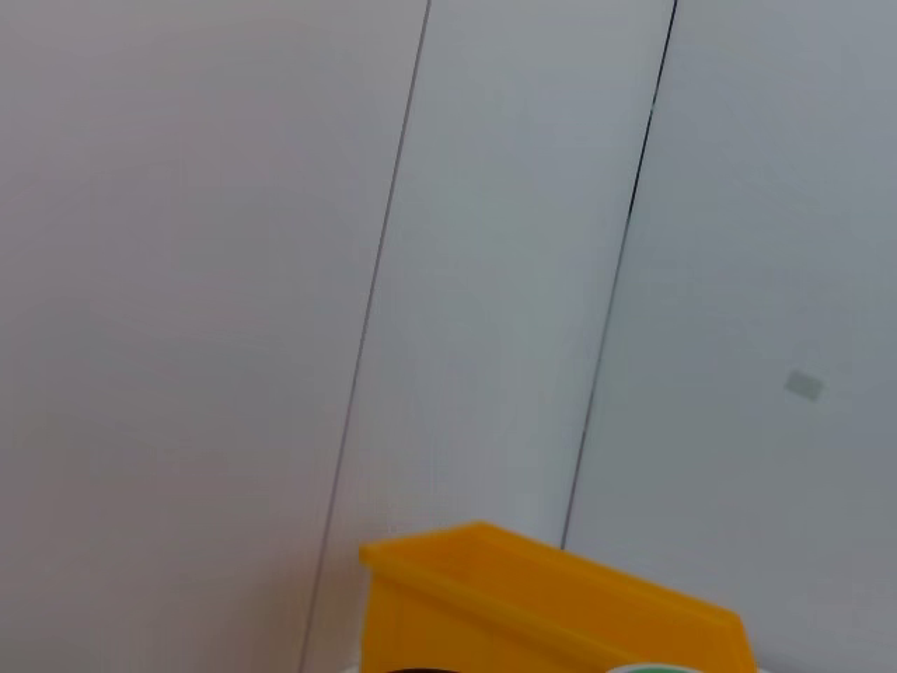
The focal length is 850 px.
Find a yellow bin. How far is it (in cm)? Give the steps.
Location: (548, 604)
Edge pixels: (367, 597), (694, 597)
Size in pixels = 694 - 367 = 327 px
Real size ≈ 19.9 cm
Distance from the camera = focal length * real size / size in pixels = 850 * 19.9 / 327 = 51.7 cm
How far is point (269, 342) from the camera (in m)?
0.486
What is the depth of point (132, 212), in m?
0.394
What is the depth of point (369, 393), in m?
0.572
